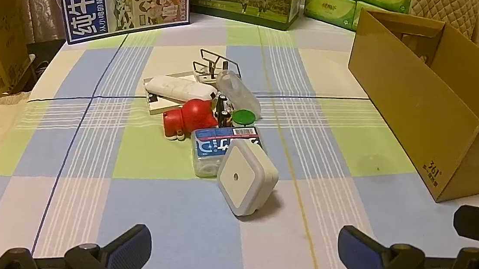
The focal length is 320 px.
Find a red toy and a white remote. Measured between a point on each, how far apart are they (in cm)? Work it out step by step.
Red toy: pixel (194, 115), depth ~ 40.1 cm
White remote: pixel (172, 88), depth ~ 46.9 cm
Offset in the image plane ~ 6.7 cm
Depth offset = 46.9 - 40.1 = 6.8 cm
Distance = sqrt(offset in the image plane**2 + depth offset**2) = sqrt(6.7**2 + 6.8**2) = 9.5 cm
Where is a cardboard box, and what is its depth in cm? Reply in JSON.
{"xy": [470, 129], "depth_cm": 29.1}
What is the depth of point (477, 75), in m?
0.476
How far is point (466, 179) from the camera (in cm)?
33.8
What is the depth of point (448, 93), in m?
0.321
